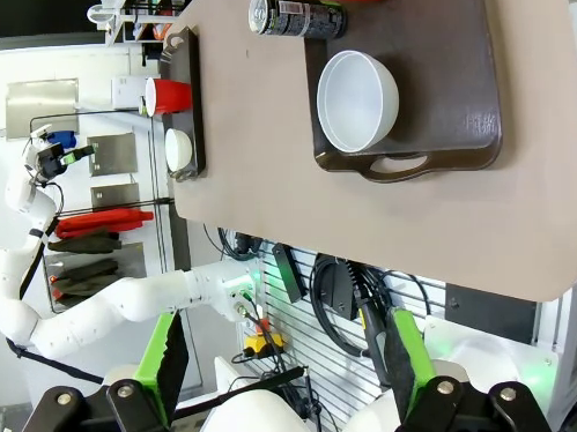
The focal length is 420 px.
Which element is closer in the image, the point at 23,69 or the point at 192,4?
the point at 192,4

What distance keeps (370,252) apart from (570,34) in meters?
0.36

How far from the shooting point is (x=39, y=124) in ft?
12.36

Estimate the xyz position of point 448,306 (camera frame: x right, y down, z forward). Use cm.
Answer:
(24.0, 13.7, 59.1)

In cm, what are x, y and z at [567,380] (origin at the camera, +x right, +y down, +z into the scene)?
(38.2, 22.7, 45.6)

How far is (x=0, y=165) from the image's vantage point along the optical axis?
3607 millimetres

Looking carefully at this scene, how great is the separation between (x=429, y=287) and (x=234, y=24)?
62.0 cm

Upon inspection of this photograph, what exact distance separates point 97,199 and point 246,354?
3735mm

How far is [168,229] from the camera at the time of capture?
4615 millimetres

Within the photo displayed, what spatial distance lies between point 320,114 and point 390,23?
5.46 inches

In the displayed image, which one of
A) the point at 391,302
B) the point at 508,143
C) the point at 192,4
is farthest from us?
the point at 192,4

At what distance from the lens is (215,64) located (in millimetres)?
885

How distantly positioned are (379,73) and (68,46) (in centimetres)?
450.6

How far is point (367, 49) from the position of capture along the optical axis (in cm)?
48.1

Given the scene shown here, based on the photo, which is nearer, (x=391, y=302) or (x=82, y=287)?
(x=391, y=302)

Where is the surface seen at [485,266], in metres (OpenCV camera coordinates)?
(0.197, 0.051, 0.388)

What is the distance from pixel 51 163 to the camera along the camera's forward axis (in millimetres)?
1064

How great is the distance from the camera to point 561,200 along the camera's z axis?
1.008ft

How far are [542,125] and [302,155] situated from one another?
38.7 centimetres

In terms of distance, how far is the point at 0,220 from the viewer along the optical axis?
3647 millimetres

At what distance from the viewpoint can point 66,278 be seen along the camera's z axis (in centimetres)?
396.7

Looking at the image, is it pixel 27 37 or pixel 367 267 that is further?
pixel 27 37

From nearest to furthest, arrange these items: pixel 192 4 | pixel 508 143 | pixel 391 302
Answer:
pixel 508 143
pixel 391 302
pixel 192 4
